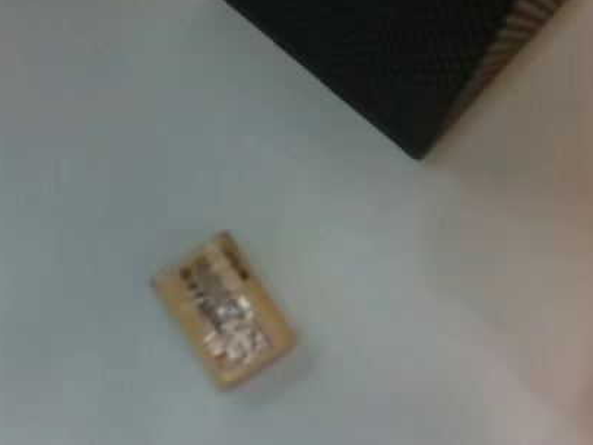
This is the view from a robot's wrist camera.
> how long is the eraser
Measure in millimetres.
32 millimetres
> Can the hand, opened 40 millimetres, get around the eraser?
yes
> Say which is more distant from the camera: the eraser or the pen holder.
the eraser
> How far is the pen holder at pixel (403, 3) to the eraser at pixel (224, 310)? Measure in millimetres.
80 millimetres
